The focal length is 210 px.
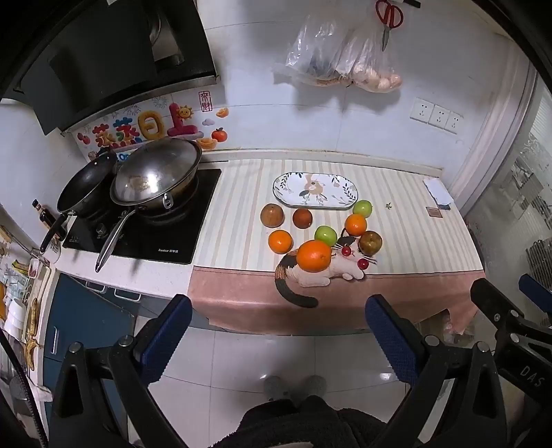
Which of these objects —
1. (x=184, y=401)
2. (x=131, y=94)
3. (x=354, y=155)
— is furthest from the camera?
(x=184, y=401)

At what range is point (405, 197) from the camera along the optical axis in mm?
672

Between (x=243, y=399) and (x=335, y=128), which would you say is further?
(x=243, y=399)

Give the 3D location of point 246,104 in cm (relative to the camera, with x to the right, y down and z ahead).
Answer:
(-10.3, -43.3, 60.8)

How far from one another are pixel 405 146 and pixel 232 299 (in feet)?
2.72

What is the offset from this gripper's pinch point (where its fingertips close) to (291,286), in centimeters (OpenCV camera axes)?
(3.3, 9.0, 36.6)

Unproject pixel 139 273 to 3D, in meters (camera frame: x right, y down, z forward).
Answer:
(-0.400, 0.115, 0.510)

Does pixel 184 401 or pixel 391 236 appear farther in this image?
pixel 184 401

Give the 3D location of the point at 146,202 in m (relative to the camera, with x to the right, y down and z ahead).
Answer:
(-0.337, -0.081, 0.463)

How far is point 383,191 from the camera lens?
0.69 metres

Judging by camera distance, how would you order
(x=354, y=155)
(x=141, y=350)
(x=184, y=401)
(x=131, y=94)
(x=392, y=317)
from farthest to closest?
(x=184, y=401)
(x=354, y=155)
(x=131, y=94)
(x=392, y=317)
(x=141, y=350)

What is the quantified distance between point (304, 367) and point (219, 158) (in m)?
1.13

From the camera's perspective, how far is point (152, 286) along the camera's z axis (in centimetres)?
49.0

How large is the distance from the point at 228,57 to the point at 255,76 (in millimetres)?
109

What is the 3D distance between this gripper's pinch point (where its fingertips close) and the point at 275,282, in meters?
0.38

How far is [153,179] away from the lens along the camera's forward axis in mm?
477

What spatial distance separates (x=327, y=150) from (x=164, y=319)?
79.6 cm

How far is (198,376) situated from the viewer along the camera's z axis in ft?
3.14

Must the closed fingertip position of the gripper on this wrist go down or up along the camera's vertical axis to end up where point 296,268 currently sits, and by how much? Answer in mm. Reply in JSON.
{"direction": "down", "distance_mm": 51}

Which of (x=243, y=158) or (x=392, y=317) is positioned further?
(x=243, y=158)

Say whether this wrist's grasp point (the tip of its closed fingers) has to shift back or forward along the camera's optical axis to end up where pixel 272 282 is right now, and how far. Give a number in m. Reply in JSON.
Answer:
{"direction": "forward", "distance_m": 0.373}

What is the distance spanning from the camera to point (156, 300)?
51.5 centimetres

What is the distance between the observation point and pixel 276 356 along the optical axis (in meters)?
1.04

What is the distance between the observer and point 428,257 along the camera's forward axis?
1.738 feet

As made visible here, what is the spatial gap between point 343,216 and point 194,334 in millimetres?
1077

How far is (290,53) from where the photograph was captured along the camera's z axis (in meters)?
0.37

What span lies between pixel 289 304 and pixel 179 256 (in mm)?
323
